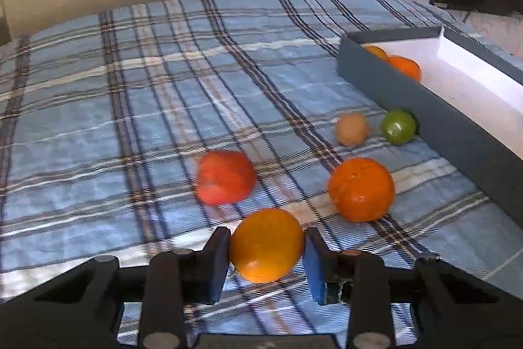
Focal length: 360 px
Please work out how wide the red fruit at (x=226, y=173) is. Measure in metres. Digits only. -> 0.033
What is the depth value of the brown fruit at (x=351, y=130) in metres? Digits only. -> 0.248
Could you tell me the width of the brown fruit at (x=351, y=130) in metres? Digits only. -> 0.025
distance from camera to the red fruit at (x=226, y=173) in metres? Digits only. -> 0.195
